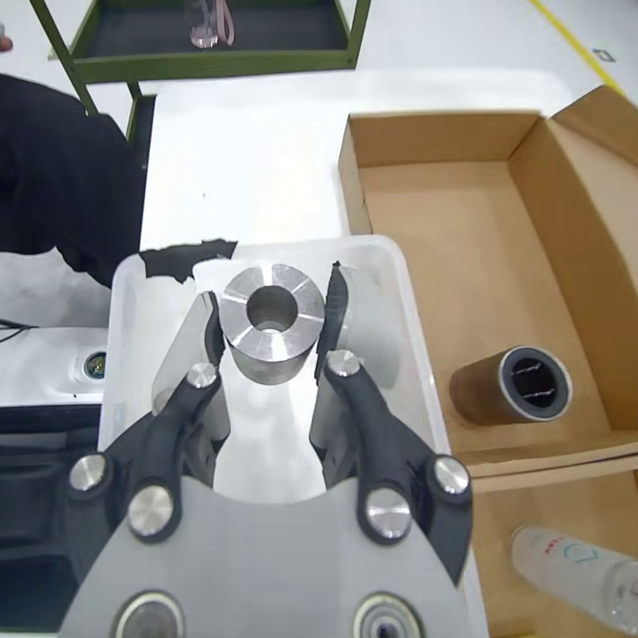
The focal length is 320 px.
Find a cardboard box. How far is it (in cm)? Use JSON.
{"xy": [467, 234], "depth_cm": 32.6}
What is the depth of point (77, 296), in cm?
92.0
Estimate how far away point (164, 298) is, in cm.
26.9
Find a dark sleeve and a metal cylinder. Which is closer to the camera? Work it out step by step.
Dark sleeve: at (509, 388), depth ≈ 20.1 cm
Metal cylinder: at (271, 343), depth ≈ 11.0 cm
Comparison: 11.0 < 20.1
Answer: metal cylinder
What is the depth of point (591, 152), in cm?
31.2
